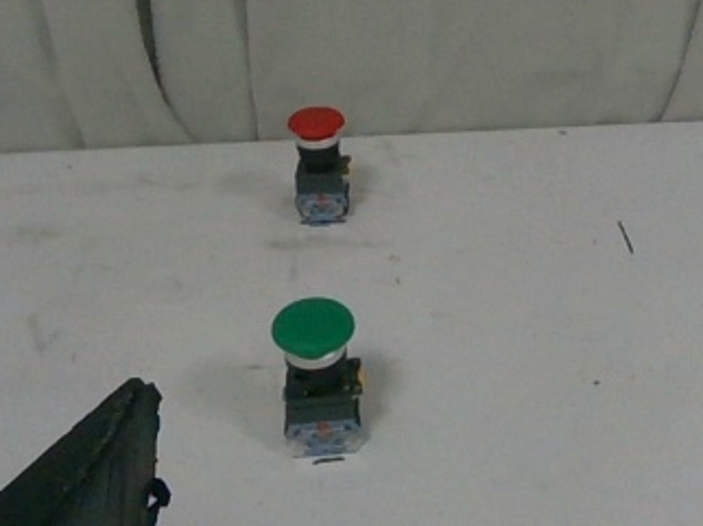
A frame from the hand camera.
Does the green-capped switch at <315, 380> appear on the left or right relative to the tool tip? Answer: Left
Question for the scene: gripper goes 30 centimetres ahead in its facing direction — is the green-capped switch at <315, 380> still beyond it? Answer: No
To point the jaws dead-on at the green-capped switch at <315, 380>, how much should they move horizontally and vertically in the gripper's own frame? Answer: 5.2 centimetres left / 21.2 centimetres down
